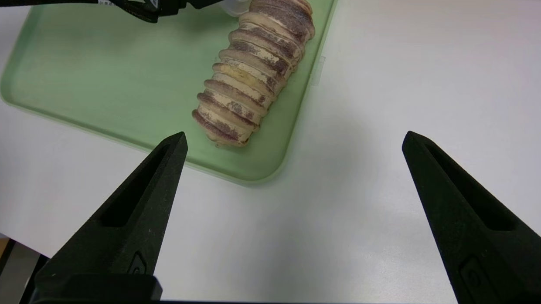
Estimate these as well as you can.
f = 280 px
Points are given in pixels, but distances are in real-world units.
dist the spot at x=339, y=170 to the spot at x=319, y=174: 1.8 cm
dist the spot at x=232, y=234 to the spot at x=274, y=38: 18.0 cm
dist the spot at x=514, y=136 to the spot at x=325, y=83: 16.0 cm
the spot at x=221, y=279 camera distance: 25.6 cm
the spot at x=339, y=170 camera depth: 25.2 cm
